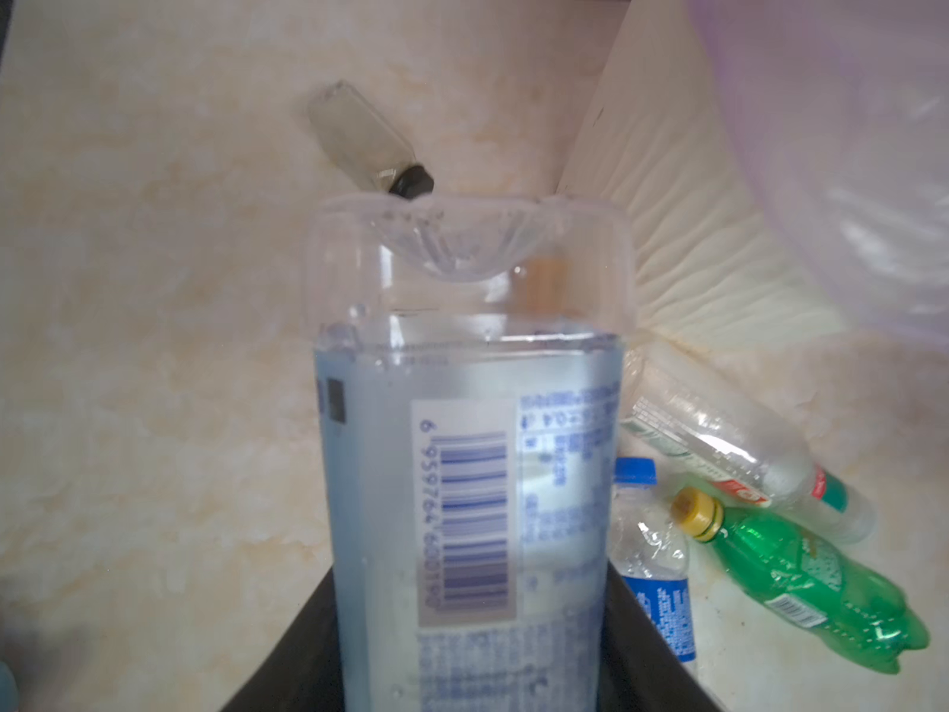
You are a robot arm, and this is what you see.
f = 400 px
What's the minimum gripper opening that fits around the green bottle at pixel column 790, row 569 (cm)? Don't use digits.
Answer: Five centimetres
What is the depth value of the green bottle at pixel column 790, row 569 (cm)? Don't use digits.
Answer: Twenty-five centimetres
